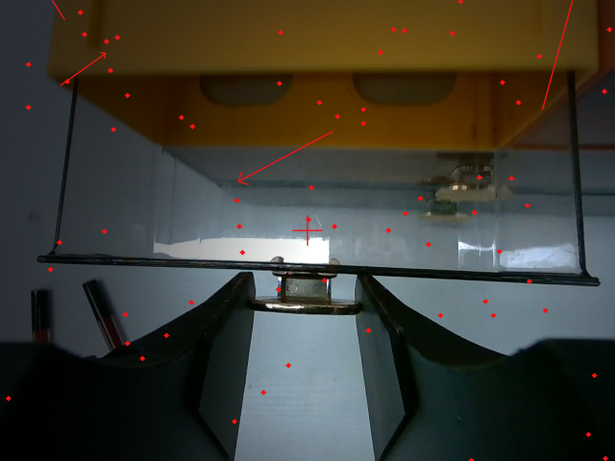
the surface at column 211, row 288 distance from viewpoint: 0.342 m
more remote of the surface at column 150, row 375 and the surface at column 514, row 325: The surface at column 514, row 325
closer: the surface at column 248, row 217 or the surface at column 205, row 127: The surface at column 205, row 127
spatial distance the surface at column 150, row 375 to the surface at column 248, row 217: 0.295 m
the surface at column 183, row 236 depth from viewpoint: 0.350 m
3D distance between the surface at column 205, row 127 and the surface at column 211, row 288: 0.192 m
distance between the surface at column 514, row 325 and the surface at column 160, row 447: 0.314 m
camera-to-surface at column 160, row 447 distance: 0.064 m
